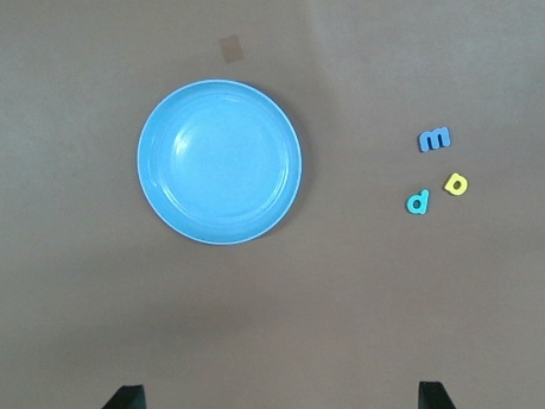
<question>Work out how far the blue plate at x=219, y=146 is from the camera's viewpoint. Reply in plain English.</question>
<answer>From where the picture was taken, the blue plate at x=219, y=146 is about 0.565 metres away.</answer>
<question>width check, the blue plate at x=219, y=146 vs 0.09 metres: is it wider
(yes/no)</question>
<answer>yes</answer>
